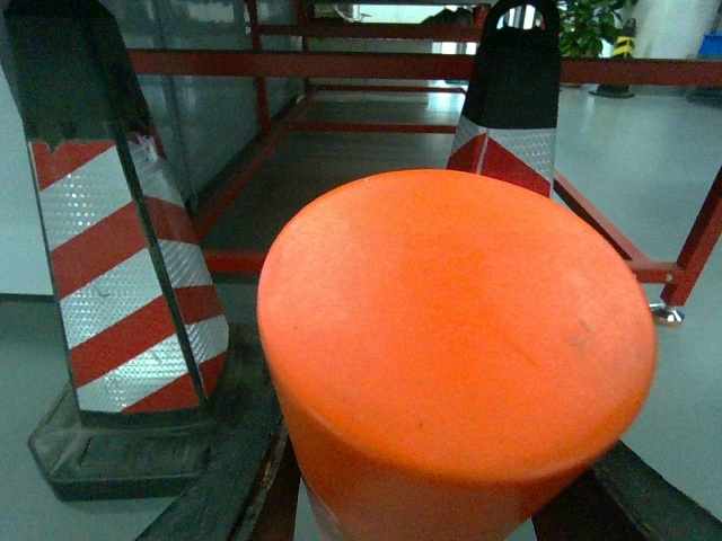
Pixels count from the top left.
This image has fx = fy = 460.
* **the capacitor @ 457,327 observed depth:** 7 centimetres
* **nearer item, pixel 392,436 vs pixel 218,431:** pixel 392,436
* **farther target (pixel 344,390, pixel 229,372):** pixel 229,372
